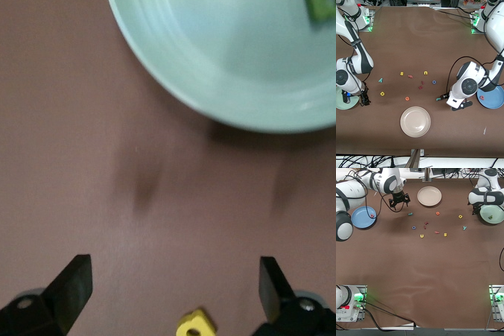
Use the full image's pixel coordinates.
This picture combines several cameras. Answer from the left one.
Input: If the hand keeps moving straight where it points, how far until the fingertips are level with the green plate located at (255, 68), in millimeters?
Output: approx. 26 mm
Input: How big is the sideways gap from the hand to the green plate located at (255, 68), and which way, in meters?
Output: 0.047 m right
